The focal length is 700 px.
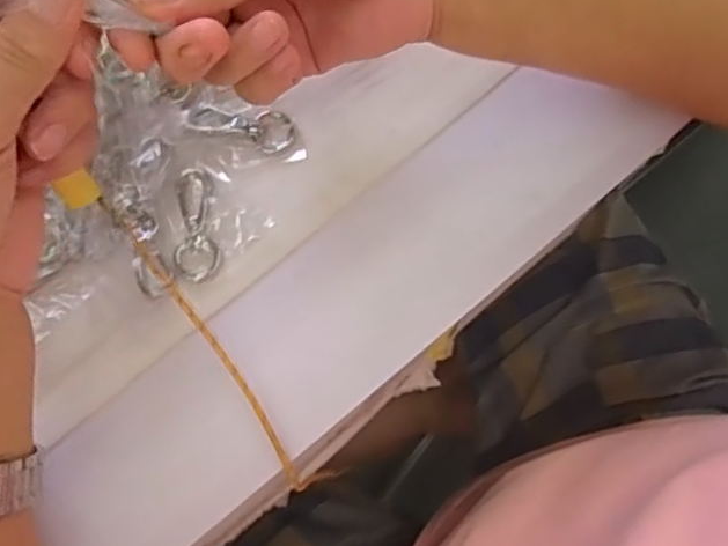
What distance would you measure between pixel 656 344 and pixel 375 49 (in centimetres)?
34.1

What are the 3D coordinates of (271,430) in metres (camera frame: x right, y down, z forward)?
(-0.043, 0.073, 0.325)

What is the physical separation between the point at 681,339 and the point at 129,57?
0.44m

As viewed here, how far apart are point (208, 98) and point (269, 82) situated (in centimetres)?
8.9

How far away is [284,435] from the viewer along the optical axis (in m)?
0.33

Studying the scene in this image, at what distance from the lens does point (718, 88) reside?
327 millimetres

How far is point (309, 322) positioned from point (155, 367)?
0.08 m

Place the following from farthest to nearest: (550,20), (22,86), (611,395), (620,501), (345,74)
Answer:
(611,395) > (345,74) > (620,501) > (550,20) > (22,86)

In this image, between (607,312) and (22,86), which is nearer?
(22,86)

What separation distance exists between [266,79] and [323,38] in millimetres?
48

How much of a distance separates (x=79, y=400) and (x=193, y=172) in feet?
0.41

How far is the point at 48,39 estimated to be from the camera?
25.0 centimetres

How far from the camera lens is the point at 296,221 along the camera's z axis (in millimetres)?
354

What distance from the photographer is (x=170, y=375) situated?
34.0cm

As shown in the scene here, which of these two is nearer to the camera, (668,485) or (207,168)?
(668,485)

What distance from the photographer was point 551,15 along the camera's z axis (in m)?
0.30

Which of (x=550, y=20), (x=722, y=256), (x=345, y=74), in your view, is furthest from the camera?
(x=722, y=256)

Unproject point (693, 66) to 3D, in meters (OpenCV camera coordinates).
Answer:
(0.150, -0.094, 0.320)

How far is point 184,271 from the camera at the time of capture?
349 mm

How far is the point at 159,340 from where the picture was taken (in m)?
0.34

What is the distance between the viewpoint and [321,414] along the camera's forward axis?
33.7 cm

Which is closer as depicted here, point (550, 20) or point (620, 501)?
point (550, 20)

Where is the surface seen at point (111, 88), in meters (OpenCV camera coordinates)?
(-0.125, -0.092, 0.350)
